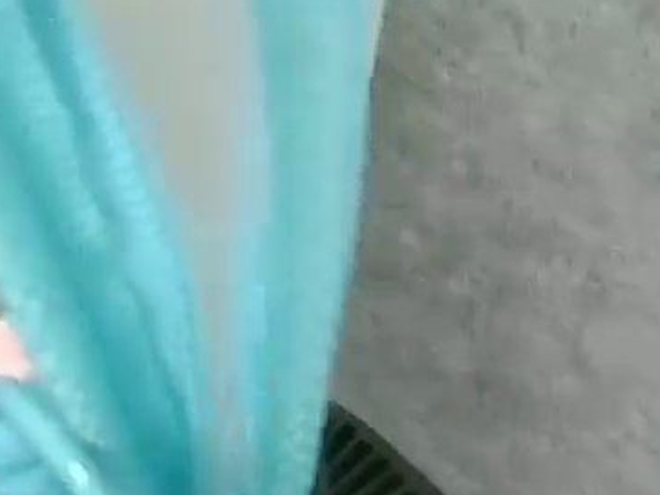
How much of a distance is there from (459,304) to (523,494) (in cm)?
6.6

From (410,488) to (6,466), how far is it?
0.164ft

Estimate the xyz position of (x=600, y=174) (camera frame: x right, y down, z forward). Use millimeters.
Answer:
(96, -26, 300)

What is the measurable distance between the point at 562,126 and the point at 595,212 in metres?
0.03

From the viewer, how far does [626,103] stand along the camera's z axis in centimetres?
30.9

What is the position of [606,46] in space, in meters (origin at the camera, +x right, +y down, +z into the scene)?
(0.100, -0.073, 0.308)

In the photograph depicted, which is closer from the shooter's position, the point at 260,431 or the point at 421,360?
the point at 260,431

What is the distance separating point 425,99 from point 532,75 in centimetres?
4.5

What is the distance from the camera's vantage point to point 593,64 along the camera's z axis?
12.00 inches

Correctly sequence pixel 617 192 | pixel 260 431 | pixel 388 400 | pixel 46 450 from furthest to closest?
pixel 617 192 > pixel 388 400 > pixel 260 431 > pixel 46 450

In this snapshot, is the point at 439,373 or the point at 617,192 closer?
the point at 439,373

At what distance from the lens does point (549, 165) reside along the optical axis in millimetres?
292

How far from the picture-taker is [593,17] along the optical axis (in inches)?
12.09

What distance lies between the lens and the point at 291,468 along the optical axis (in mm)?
113

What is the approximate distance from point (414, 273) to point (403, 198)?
0.02 m

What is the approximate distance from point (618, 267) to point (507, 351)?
56 millimetres

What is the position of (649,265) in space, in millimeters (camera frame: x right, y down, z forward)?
(116, 7, 304)

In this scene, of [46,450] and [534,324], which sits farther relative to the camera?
[534,324]

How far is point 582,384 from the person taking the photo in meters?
0.29

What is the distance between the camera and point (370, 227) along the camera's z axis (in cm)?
26.1

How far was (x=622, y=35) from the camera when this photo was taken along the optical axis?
0.31m

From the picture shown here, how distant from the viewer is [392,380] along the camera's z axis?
258 millimetres

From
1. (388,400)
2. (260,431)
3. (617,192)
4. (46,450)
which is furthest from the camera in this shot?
(617,192)
